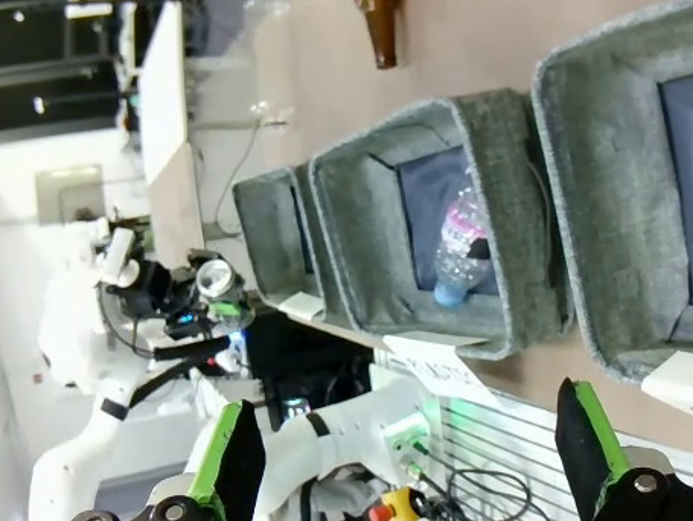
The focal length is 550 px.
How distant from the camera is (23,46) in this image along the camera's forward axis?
5059mm

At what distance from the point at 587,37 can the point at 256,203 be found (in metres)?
0.74

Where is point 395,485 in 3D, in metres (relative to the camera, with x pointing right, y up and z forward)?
(0.095, -0.460, 1.071)

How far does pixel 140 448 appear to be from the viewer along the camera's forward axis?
15.807 ft

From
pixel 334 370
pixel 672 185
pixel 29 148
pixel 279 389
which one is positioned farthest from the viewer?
pixel 29 148

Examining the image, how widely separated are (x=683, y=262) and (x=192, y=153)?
1796 millimetres

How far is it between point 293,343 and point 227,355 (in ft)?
0.88

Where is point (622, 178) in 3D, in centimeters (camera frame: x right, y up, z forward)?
(19.3, 5.9, 35.6)

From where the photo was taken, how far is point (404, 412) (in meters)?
0.96

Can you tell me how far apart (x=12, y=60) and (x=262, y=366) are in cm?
514.9

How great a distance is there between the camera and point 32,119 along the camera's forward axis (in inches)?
203.66

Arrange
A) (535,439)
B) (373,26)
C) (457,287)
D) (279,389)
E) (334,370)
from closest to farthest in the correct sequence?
(457,287) → (373,26) → (535,439) → (334,370) → (279,389)

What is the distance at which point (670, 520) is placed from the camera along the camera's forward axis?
0.284ft

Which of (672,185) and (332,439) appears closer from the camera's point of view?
(672,185)

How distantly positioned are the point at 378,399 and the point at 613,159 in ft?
2.36

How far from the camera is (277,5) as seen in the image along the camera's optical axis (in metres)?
0.95

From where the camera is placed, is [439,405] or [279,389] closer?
[439,405]

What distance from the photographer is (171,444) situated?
493.7cm

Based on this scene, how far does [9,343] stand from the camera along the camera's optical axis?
16.435 feet

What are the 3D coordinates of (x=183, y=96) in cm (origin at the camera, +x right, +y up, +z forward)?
(-59.3, 59.0, 189.5)

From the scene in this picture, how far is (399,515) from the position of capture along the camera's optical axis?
102.1 centimetres

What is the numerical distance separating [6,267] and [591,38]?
600.6 cm

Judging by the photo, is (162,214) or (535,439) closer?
(535,439)
